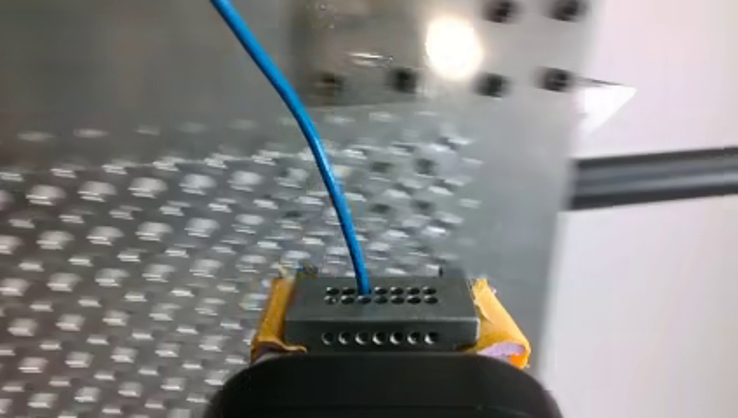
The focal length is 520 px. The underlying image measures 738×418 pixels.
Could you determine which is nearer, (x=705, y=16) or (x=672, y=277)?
(x=705, y=16)

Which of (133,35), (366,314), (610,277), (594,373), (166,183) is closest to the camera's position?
(366,314)

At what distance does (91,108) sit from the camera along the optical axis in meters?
0.209

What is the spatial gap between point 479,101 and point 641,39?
3.80 inches

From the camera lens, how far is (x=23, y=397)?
0.248 metres

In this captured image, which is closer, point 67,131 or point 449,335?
point 449,335

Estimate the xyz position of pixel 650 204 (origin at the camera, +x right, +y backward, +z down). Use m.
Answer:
(0.159, -0.300, -0.011)

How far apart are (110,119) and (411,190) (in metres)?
0.130

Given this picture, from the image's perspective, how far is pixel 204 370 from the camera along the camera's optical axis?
259 millimetres

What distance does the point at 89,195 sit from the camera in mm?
221

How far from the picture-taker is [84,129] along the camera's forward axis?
211 millimetres

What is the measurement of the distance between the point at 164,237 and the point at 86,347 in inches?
2.62

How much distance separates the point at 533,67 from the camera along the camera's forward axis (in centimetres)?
23.1

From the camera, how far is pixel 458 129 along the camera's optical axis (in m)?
0.236

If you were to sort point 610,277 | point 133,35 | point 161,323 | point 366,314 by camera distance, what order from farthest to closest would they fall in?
1. point 610,277
2. point 161,323
3. point 133,35
4. point 366,314

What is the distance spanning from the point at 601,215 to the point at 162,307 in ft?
0.775

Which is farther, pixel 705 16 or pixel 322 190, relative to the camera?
pixel 705 16

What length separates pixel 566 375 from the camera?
0.330 meters

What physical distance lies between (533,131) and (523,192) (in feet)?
0.097

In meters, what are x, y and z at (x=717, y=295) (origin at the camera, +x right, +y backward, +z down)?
(0.216, -0.328, 0.045)

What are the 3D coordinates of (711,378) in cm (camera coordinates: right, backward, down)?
(22.7, -35.1, 10.4)

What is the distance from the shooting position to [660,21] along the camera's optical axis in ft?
0.850

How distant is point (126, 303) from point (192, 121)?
0.091 meters
